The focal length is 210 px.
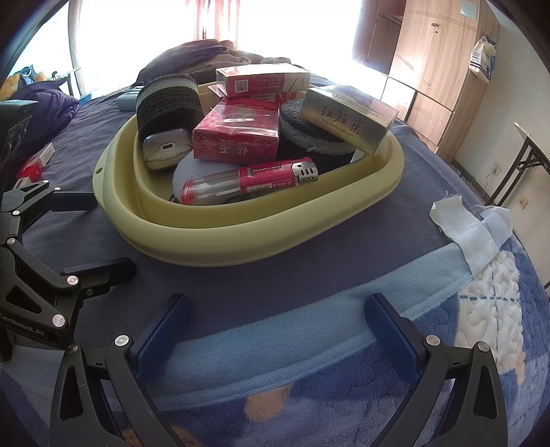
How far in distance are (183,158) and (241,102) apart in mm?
77

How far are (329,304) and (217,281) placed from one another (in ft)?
0.221

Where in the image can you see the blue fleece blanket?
[481, 309]

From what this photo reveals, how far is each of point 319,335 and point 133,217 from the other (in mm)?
120

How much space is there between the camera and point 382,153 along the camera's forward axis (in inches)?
6.15

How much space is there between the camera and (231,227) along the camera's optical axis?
0.337 ft

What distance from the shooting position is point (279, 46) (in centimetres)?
117.2

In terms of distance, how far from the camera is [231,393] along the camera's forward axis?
0.078m

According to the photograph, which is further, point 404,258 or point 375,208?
point 375,208

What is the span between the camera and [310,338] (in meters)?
0.101

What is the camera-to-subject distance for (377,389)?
8.0 cm

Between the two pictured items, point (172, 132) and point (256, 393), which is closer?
point (256, 393)

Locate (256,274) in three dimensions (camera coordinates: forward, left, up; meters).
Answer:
(0.127, 0.015, -0.027)

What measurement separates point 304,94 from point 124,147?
0.647 feet

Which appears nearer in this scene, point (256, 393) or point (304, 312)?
point (256, 393)

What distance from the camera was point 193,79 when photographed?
174 mm

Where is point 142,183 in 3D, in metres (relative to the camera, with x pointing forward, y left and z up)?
(0.123, 0.097, 0.032)

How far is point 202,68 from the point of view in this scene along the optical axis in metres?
0.329
